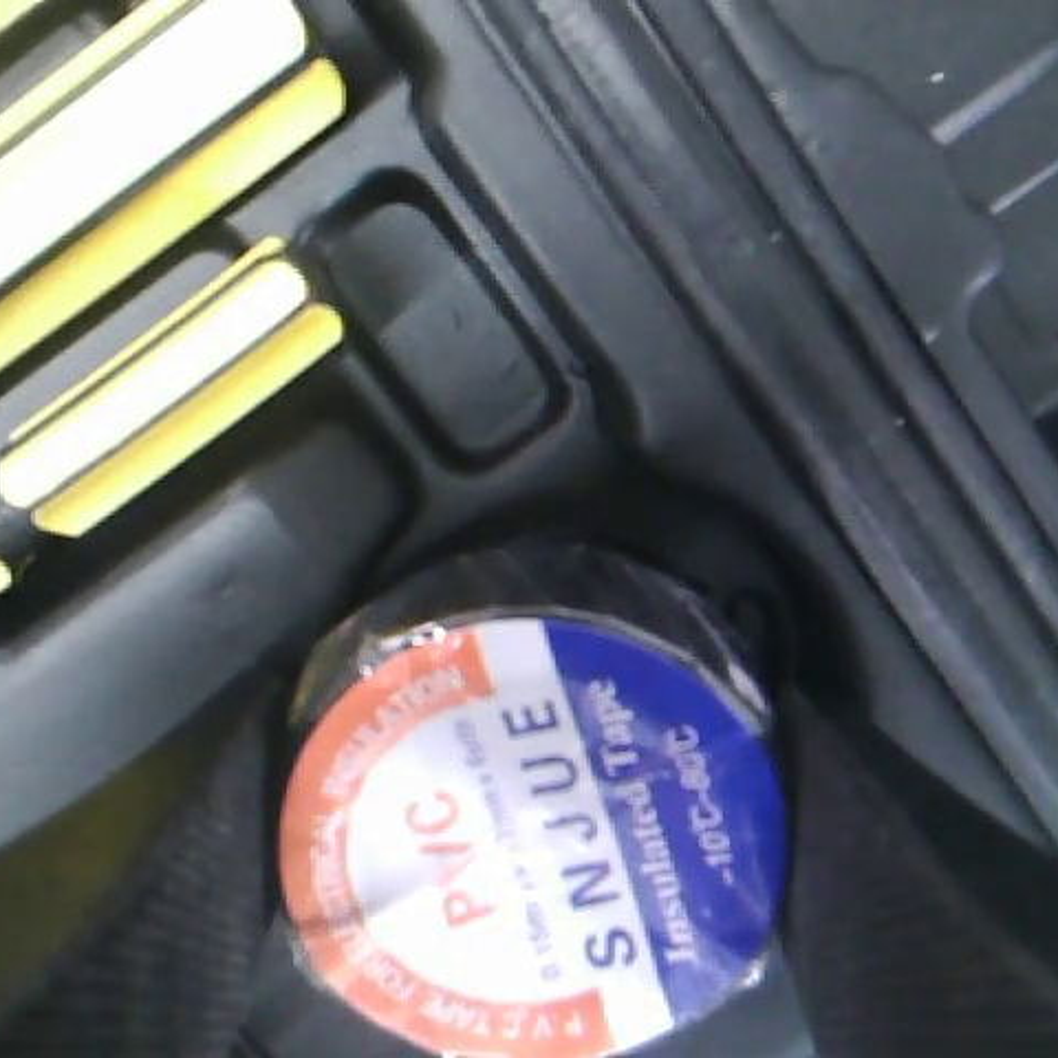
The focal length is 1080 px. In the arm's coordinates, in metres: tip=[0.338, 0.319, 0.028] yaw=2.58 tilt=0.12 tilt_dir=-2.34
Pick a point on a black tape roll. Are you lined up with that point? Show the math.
Black tape roll: at (536, 827)
Going straight down, the gripper lands at: (514, 788)
Offset right in the picture ≈ 0.001 m
Offset up in the picture ≈ 0.004 m
Picture right, in the arm's axes = (cos(yaw), sin(yaw)) = (cos(2.58), sin(2.58)) = (-0.846, 0.533)
Picture up, in the arm's axes = (-sin(yaw), cos(yaw)) = (-0.533, -0.846)
Move = offset right · picture right + offset up · picture up = 0.001 · (-0.846, 0.533) + 0.004 · (-0.533, -0.846) = (-0.003, -0.003) m
Target = tip + move = (0.338, 0.319) + (-0.003, -0.003) = (0.335, 0.316) m
Length of the move = √((-0.003)² + (-0.003)²) = 0.004 m
Lined up (within 0.02 m)? 0.004 < 0.02, so yes
